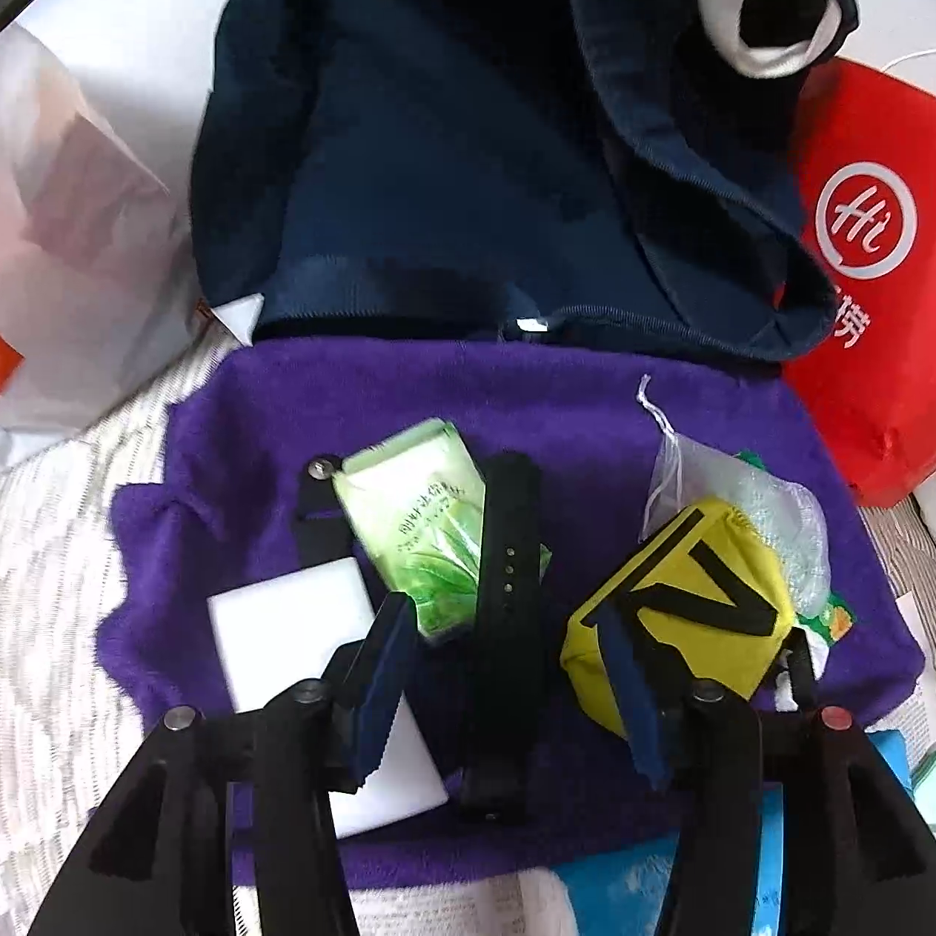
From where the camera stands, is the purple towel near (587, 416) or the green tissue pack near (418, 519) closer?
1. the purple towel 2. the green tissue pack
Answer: 2. the green tissue pack
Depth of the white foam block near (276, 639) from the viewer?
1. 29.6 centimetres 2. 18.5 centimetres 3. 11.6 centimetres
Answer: 3. 11.6 centimetres
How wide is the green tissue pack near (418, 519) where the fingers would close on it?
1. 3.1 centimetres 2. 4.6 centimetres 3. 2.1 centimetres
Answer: 2. 4.6 centimetres
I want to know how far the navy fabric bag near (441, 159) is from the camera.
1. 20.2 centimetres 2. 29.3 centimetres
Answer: 1. 20.2 centimetres
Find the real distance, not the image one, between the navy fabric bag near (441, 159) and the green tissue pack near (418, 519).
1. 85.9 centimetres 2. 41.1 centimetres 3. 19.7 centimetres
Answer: 3. 19.7 centimetres
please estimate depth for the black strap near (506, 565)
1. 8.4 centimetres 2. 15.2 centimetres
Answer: 2. 15.2 centimetres
